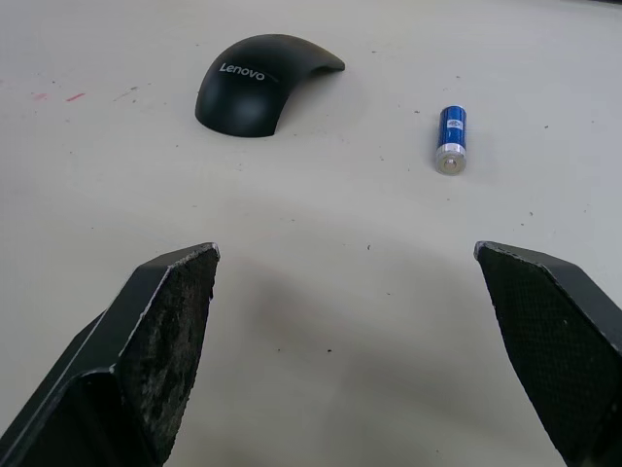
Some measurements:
Point (536,321) and point (368,121): which of them is farther from the lens?
=> Point (368,121).
Which is the more distant of point (268,317) and point (547,280)?
=> Point (268,317).
how much farther is point (307,264) compared to point (439,399)
=> 0.037 metres.
How far apart are point (368,121) and point (547,280) in real space, point to point?
=> 0.145 metres.
How distant is point (439,399) from point (356,404)?
=> 0.021 metres.
Distance of point (356,404) from the lens?
=> 0.100 metres.
distance from point (307,264) to point (536,321)?
=> 0.074 metres.
